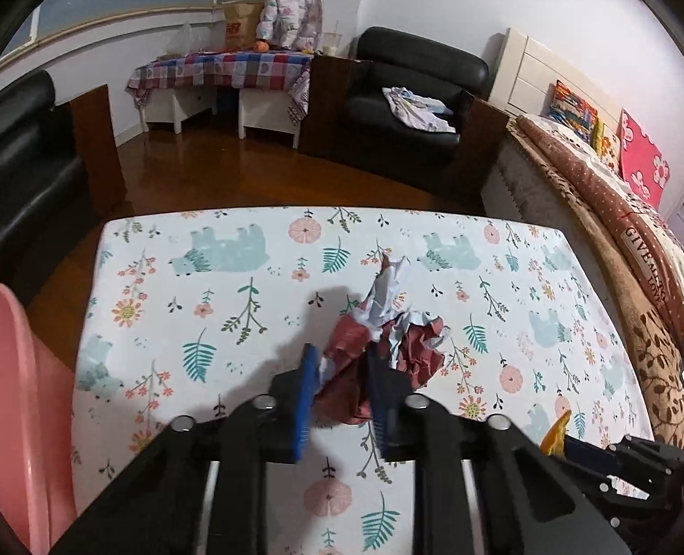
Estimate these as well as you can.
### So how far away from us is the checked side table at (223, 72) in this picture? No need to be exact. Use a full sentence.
As far as I can tell, the checked side table at (223, 72) is 40 inches from the camera.

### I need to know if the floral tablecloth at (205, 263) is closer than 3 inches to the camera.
Nope.

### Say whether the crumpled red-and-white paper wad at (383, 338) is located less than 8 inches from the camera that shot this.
Yep.

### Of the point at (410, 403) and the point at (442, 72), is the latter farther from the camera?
Yep.

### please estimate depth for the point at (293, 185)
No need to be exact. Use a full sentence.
The distance from the camera to the point at (293, 185) is 44 inches.

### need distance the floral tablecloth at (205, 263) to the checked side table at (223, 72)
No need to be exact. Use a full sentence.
The actual distance between the floral tablecloth at (205, 263) and the checked side table at (223, 72) is close to 58 inches.

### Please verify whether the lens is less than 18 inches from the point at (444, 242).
Yep.

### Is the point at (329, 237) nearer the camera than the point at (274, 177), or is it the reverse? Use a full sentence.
In this photo, of the point at (329, 237) and the point at (274, 177), the one closer to the camera is the point at (329, 237).

